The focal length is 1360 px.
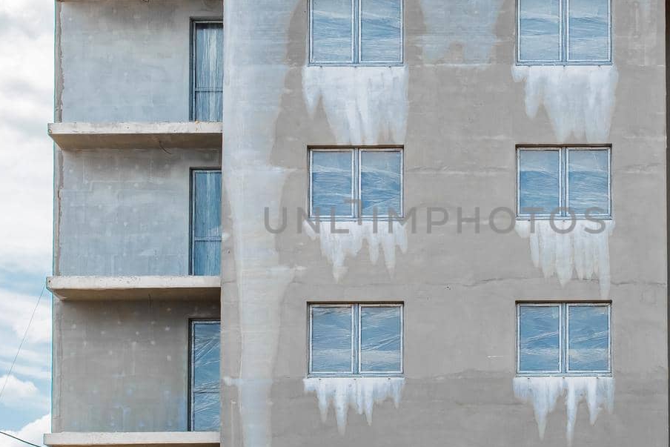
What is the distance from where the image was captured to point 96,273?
2836cm

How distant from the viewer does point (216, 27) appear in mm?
28681

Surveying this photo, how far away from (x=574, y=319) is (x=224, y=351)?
22.0ft

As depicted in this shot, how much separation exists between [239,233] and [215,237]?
2014mm

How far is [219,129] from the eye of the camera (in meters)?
27.0

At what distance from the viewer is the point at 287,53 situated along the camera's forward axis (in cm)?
2670

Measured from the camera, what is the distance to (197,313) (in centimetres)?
2808

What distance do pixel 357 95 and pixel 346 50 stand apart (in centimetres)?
97

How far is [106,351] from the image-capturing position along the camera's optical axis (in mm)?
28165

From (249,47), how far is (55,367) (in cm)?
768

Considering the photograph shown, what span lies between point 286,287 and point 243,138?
9.94 feet

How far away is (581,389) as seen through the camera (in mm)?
25515

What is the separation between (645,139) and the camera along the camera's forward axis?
2591 centimetres

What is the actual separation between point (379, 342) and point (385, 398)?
3.52ft

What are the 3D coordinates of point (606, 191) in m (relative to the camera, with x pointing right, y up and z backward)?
(5.24, 0.62, -26.03)

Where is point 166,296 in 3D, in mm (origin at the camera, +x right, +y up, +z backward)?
(-3400, -1484, -27883)

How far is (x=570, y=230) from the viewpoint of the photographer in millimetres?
25887

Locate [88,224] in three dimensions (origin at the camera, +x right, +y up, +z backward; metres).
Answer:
(-5.06, -0.01, -28.46)
